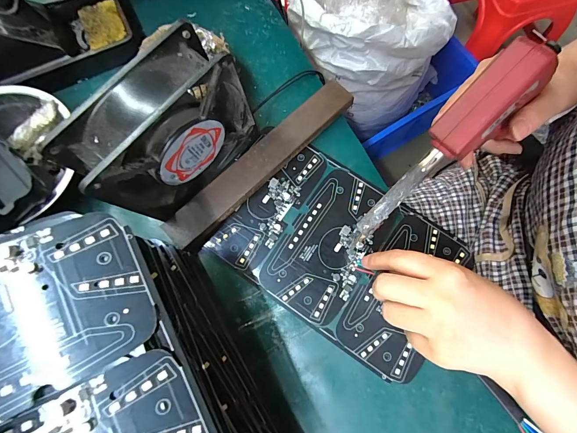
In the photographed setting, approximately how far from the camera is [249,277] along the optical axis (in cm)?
28.5

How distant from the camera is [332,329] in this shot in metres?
0.270

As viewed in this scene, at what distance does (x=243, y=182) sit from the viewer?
0.286 metres

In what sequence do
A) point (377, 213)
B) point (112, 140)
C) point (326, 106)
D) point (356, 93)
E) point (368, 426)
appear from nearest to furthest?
point (112, 140) → point (377, 213) → point (368, 426) → point (326, 106) → point (356, 93)

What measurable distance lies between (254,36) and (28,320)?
30.3cm

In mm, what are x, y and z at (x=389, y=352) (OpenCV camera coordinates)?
(85, 113, 262)

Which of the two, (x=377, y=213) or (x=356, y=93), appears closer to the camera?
(x=377, y=213)

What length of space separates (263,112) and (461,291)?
0.234 m

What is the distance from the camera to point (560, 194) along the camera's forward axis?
0.215 meters

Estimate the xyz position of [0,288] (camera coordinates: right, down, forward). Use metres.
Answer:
(-0.139, 0.034, 0.171)

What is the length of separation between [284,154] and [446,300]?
0.178 m

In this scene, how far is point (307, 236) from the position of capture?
28.6cm

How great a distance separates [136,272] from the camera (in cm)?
17.8

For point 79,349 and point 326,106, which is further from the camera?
point 326,106

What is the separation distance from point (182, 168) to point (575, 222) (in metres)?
0.284

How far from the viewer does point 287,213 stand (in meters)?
0.292

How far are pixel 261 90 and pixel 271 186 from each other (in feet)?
0.338

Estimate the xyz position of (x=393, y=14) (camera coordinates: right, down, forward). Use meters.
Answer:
(0.236, -0.451, 0.658)

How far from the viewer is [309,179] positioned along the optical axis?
297mm

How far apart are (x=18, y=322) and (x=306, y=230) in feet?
0.628

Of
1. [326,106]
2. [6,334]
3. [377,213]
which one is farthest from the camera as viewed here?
[326,106]

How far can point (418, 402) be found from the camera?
25.4cm
